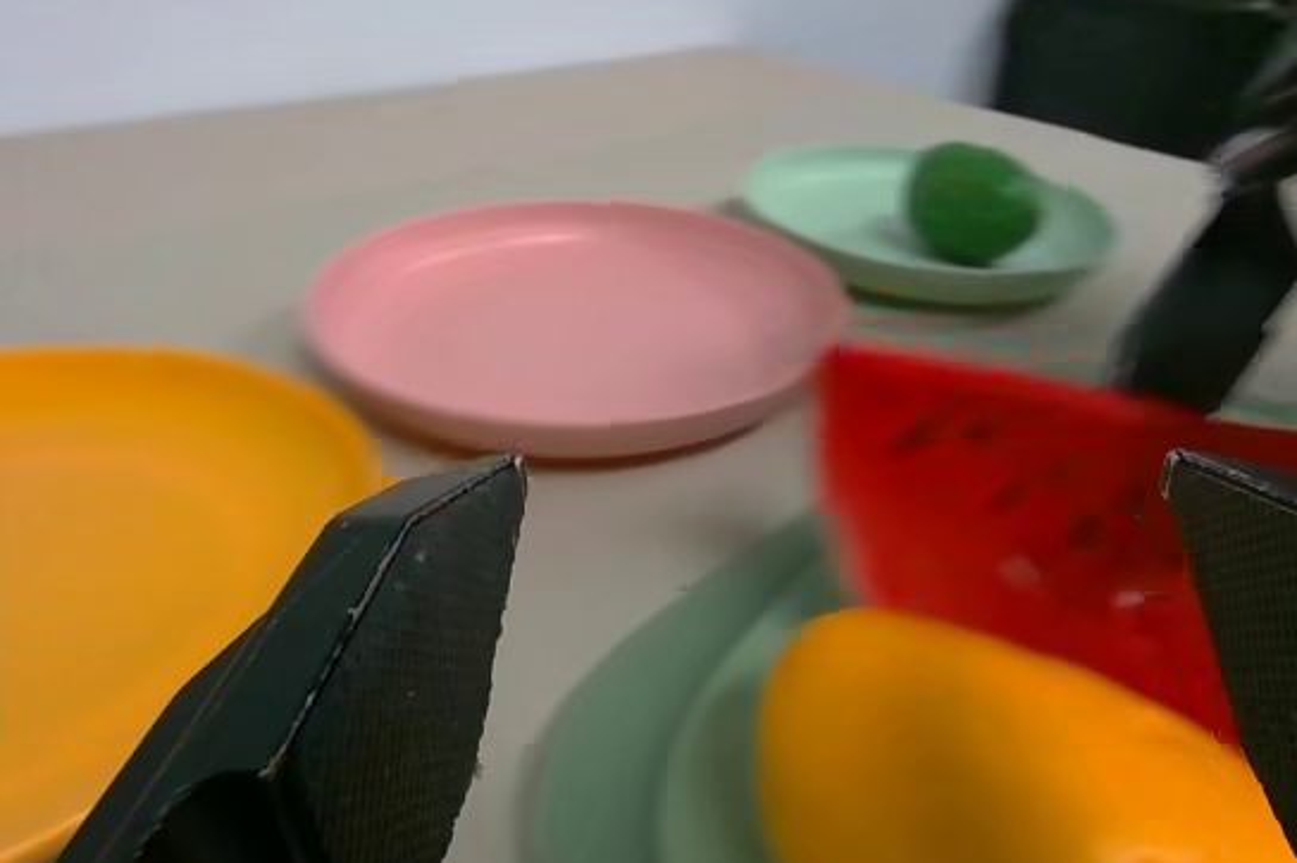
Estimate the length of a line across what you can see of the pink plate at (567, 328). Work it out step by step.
Physical size ~ 18.6 cm
Endpoints: (308, 328), (840, 328)
Apparent size = 840 - 308 = 532 px
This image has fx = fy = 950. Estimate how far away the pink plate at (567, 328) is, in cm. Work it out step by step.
Distance = focal length * physical size / apparent size = 950 * 18.6 / 532 = 33.2 cm
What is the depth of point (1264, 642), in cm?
8.3
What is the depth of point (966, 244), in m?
0.447
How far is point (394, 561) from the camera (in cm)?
7.0
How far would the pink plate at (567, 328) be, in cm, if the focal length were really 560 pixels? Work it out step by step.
Distance = focal length * physical size / apparent size = 560 * 18.6 / 532 = 19.6 cm
